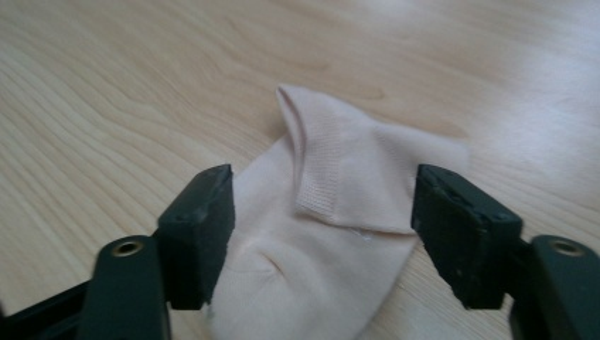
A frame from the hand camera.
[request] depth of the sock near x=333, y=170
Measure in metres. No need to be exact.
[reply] 0.15 metres, roughly.
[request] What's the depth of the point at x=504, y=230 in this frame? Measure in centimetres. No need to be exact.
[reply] Estimated at 6 centimetres.
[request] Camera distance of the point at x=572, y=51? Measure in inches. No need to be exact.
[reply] It's roughly 8 inches from the lens.
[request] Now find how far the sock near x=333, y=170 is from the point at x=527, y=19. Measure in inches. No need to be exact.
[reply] About 8 inches, straight-line.
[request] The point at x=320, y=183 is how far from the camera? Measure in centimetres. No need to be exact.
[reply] I'd estimate 15 centimetres.
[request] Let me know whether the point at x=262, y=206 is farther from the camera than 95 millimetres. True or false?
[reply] true
